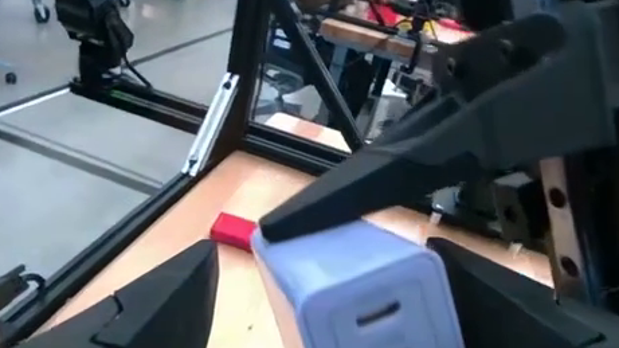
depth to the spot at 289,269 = 3.4in
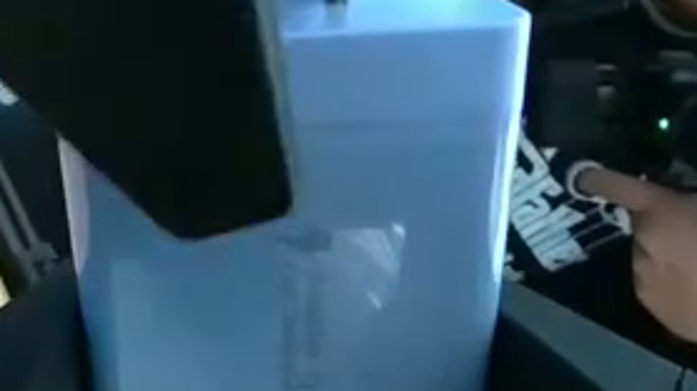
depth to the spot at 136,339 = 3.3in
